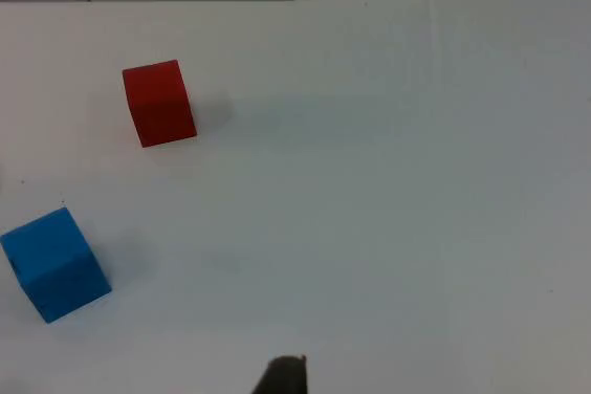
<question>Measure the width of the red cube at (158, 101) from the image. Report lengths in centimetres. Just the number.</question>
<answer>4.8</answer>
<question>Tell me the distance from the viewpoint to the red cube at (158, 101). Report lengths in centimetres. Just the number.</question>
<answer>53.5</answer>
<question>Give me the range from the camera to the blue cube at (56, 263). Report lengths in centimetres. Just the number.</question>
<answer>42.9</answer>
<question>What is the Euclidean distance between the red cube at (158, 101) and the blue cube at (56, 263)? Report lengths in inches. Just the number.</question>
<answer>6.8</answer>
